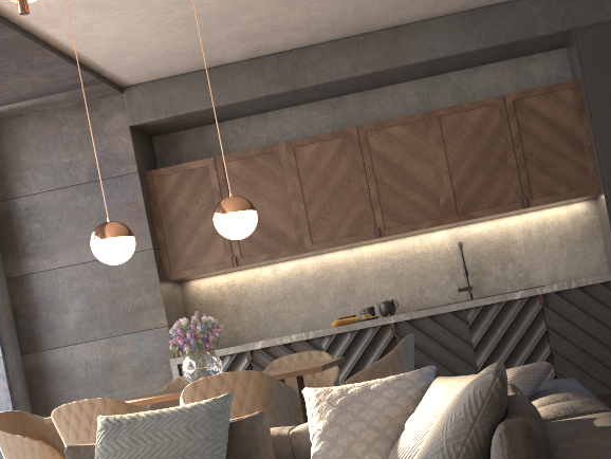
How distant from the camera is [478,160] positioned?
23.0 ft

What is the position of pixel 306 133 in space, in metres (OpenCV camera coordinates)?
(0.01, -0.76, 7.63)

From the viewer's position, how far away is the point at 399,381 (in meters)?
3.37

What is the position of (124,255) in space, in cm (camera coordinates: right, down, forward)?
(-98, 15, 522)

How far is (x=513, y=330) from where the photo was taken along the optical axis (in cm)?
666

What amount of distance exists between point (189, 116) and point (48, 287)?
171cm

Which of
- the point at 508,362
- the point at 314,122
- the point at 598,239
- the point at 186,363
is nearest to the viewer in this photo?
the point at 186,363

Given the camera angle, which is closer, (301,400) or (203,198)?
(301,400)

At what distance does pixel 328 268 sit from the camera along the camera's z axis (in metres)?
7.51

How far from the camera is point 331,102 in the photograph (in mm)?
7610

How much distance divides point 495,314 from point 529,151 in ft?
4.15

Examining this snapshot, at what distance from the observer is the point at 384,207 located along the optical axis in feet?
23.4

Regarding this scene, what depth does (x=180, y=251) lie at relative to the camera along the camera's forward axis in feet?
24.3

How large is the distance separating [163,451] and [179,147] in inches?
189

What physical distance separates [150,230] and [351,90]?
74.8 inches

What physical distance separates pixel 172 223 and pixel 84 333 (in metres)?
1.08

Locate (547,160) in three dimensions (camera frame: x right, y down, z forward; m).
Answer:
(1.80, -0.52, 6.92)

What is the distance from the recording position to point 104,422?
349cm

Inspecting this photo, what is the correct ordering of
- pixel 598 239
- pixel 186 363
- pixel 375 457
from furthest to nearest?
pixel 598 239, pixel 186 363, pixel 375 457

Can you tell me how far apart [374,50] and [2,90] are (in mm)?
2646

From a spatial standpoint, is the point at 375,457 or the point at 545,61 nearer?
the point at 375,457

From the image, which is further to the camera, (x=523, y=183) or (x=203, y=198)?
(x=203, y=198)

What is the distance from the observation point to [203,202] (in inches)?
291
